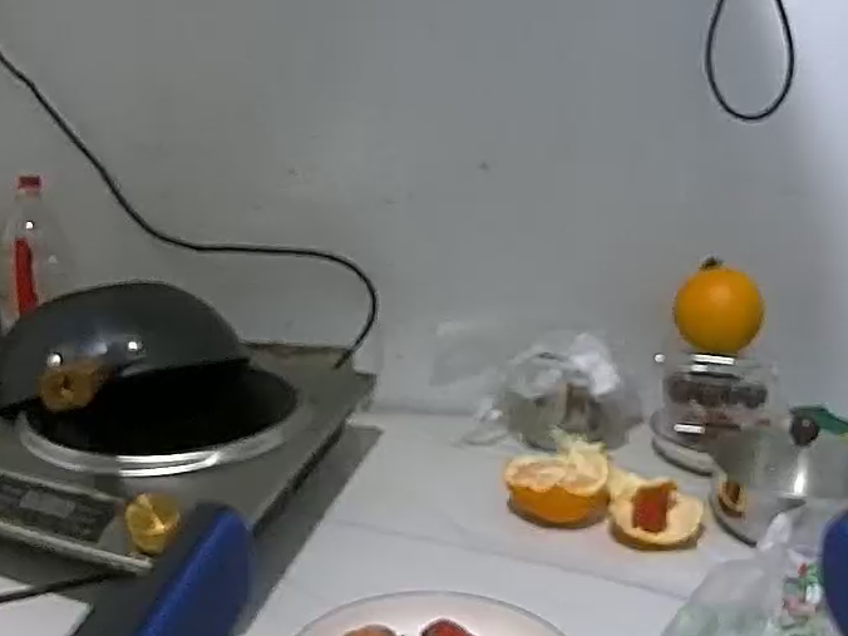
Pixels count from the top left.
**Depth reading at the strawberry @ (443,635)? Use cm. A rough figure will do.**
~44 cm

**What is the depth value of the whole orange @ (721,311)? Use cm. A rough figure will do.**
~74 cm

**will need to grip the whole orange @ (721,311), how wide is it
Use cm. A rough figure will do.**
~9 cm

